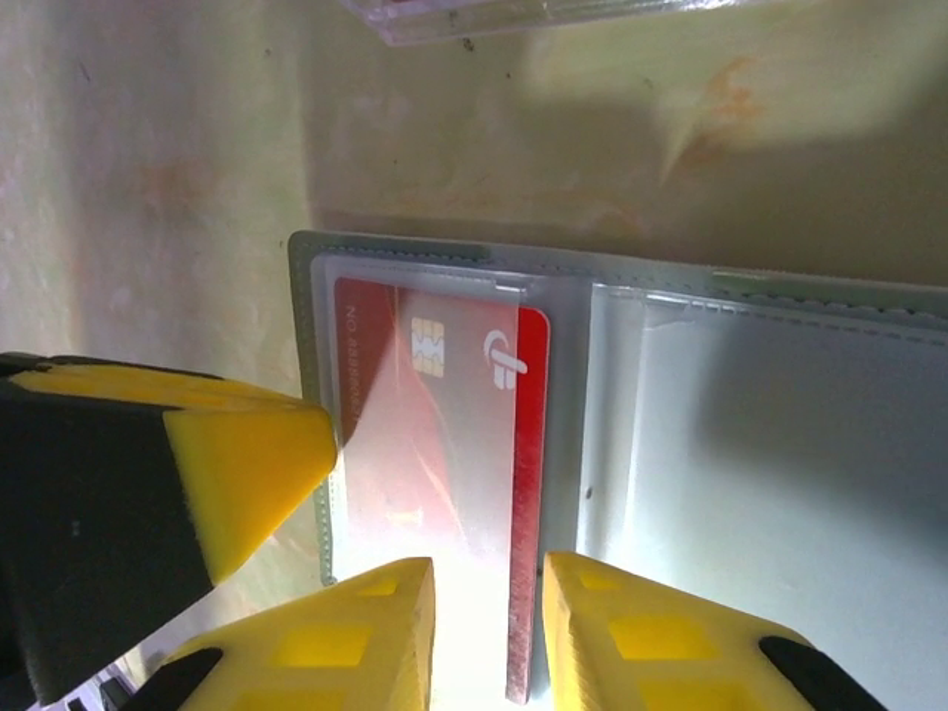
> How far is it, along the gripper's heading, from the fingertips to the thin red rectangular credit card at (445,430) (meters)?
0.031
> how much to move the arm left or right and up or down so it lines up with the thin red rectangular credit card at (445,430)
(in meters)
left by 0.008, up by 0.010
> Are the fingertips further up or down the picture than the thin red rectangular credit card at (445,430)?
down
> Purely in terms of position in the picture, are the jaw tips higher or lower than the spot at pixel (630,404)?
lower
